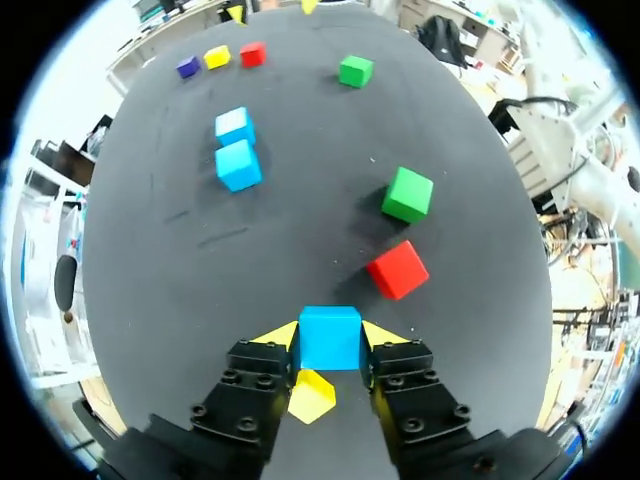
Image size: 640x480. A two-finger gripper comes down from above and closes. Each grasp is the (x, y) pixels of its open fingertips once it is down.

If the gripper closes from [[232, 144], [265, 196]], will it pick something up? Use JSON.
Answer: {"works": false, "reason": "blocked"}

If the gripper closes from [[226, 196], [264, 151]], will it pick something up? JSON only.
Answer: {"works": true}

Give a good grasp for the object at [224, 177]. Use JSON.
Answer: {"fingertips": [[216, 181], [269, 159]]}

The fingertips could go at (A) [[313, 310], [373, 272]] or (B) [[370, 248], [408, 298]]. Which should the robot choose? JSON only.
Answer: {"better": "B", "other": "finger_hits_object"}

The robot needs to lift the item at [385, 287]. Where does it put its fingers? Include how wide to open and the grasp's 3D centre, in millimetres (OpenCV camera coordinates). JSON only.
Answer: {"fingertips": [[338, 265], [441, 277]], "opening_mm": 85, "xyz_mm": [48, 21, 153]}

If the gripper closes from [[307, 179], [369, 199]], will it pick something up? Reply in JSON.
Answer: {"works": false, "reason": "misses"}

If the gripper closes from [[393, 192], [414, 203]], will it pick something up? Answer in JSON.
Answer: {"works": false, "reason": "too_narrow"}

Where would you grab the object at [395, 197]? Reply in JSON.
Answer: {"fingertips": [[374, 188], [430, 212]]}

